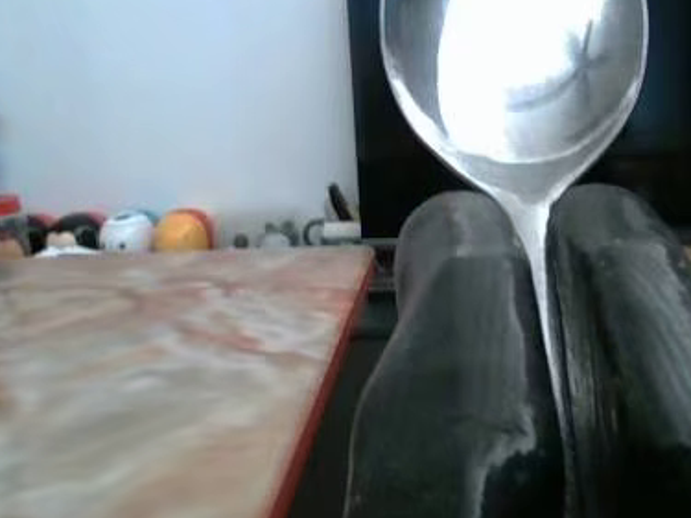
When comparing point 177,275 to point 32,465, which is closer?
point 32,465

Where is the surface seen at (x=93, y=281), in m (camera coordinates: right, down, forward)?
(-0.268, 0.024, 0.841)

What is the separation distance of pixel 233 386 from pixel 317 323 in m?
0.126

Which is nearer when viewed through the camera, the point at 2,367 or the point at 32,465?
the point at 32,465

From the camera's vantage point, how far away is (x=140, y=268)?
0.877m

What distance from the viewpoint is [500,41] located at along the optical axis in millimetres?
103

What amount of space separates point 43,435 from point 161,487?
113mm

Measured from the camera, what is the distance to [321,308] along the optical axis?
26.50 inches

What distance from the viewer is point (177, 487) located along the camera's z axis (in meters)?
0.404

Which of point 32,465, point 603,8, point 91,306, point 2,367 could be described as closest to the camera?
point 603,8

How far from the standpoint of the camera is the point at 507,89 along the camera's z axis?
0.338ft

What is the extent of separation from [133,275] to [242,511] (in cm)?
51.0

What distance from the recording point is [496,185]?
4.05 inches

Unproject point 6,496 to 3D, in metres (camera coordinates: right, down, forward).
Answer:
(-0.175, 0.124, 0.414)

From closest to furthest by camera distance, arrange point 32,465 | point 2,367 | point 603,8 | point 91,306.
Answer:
point 603,8, point 32,465, point 2,367, point 91,306

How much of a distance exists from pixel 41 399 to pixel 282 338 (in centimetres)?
17.4

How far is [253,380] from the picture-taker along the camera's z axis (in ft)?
1.734

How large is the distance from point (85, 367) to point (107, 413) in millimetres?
91

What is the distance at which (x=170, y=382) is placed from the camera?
1.764 ft

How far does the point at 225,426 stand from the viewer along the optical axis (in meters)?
0.466

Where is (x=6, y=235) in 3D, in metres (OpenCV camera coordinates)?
(-0.599, -0.043, 1.416)

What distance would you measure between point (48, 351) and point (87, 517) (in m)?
0.261
